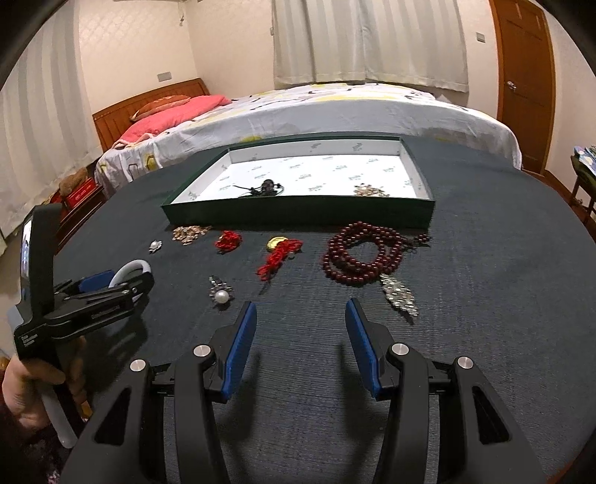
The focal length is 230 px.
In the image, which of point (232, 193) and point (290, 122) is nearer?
point (232, 193)

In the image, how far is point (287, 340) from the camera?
148 mm

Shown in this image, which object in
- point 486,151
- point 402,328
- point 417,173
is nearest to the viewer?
point 402,328

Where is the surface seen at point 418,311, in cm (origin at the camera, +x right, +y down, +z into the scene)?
(8.4, 4.5, 14.5)

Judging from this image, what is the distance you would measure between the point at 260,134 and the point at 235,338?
27.04 inches

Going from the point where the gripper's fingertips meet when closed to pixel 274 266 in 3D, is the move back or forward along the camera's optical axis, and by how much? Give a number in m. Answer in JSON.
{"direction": "forward", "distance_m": 0.063}

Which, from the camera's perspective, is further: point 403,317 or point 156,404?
point 403,317

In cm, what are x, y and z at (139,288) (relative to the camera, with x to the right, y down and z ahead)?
(-15.8, 3.8, 18.1)

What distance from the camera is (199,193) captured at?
0.341m

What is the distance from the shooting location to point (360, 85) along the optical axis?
1416 mm

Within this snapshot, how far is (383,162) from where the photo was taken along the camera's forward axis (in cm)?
33.0

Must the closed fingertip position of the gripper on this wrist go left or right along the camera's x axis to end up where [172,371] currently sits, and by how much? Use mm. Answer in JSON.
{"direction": "left", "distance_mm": 48}

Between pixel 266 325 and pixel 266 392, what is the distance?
50 mm

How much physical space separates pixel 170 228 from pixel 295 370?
10.16 inches

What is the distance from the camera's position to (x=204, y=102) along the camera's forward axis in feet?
4.301

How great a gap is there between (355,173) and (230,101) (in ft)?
5.768

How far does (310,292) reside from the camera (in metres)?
0.175

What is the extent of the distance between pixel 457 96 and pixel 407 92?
0.928 m

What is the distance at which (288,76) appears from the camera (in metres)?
1.564

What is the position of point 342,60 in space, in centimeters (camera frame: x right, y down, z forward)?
(33.0, -152.3, 134.7)

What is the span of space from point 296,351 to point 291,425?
0.050m

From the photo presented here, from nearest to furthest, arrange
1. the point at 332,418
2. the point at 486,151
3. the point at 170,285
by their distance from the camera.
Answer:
the point at 332,418 < the point at 170,285 < the point at 486,151

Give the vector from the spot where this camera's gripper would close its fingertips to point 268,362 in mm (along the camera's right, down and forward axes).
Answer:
(-23, 38, 8)

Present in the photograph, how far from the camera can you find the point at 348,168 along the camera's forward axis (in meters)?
0.324

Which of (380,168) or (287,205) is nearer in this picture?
(287,205)

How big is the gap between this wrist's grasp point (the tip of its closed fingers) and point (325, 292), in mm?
47

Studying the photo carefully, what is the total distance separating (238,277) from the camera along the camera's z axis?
0.650 feet
